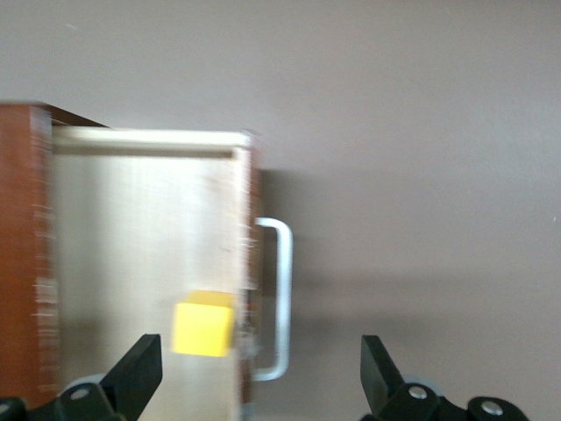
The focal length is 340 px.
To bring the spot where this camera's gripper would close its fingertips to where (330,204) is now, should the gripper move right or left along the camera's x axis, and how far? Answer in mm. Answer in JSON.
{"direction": "right", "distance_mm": 76}

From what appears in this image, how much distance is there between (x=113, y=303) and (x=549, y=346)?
1.881 ft

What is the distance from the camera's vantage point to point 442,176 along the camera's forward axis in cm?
46.8

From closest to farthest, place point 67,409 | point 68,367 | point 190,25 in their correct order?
point 67,409, point 68,367, point 190,25

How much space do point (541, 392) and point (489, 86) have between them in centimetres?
43.8

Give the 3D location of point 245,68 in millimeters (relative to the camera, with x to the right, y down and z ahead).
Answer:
(-51, -199, 463)

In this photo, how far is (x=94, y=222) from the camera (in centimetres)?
32.2

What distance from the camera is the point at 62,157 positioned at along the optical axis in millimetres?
301

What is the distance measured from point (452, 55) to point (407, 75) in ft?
0.222

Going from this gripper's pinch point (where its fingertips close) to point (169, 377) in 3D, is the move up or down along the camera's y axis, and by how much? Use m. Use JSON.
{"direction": "down", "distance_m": 0.117}

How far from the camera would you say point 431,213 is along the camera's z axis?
471 mm

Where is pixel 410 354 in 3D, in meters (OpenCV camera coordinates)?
(0.182, 0.200, 0.482)

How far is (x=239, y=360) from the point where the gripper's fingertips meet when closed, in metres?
0.188

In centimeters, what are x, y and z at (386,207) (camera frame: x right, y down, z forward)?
(14.3, -0.9, 47.1)

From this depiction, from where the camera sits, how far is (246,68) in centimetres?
46.3

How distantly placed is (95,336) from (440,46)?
544 mm

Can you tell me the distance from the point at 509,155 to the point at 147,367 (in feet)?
1.686

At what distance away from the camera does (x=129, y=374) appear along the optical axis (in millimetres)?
120

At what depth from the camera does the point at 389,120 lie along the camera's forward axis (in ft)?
1.526

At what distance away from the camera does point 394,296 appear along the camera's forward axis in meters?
0.477

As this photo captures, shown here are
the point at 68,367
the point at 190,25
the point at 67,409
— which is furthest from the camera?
the point at 190,25

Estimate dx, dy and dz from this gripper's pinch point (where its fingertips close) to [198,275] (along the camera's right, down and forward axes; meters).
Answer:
(-0.081, 0.004, 0.200)

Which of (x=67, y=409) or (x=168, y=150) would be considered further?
(x=168, y=150)

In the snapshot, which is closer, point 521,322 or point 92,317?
point 92,317

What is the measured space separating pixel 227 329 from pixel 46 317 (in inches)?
5.93

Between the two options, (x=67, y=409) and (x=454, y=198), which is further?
(x=454, y=198)

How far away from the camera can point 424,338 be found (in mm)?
480
